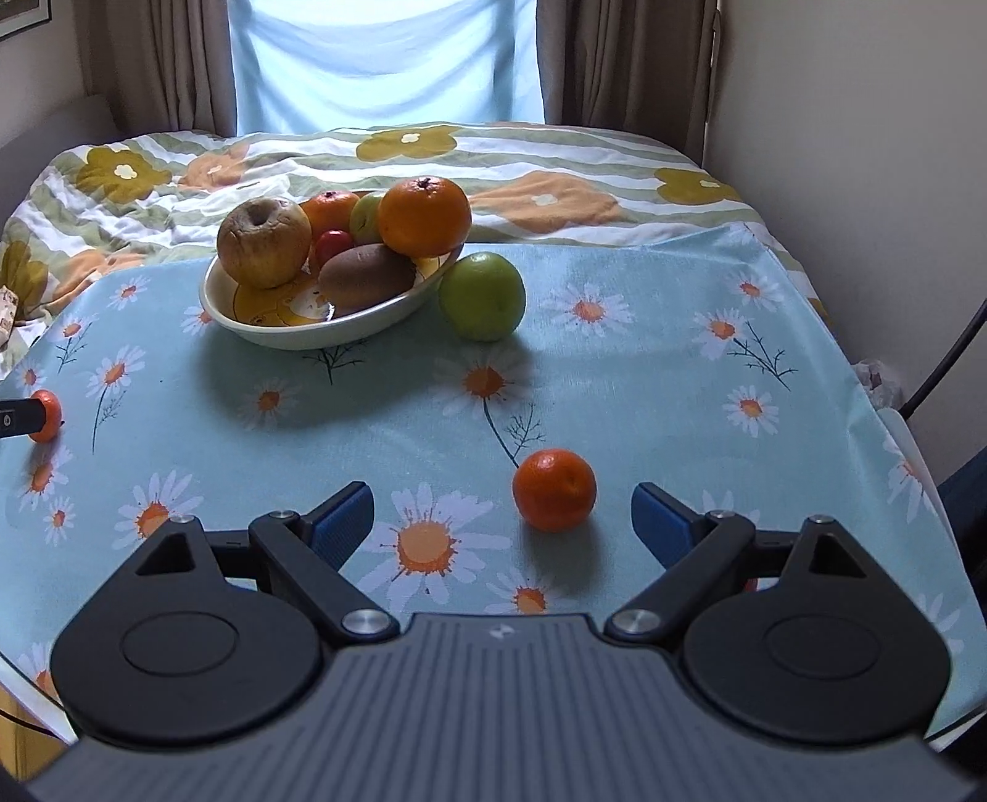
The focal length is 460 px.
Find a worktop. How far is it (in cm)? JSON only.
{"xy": [648, 383], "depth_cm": 26.4}
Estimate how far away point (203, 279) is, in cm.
28.1
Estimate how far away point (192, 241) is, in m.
0.790
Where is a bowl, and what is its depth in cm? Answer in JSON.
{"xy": [289, 330], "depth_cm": 23.9}
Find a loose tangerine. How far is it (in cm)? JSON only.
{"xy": [555, 489], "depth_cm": 18.7}
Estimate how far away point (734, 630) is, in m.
0.051
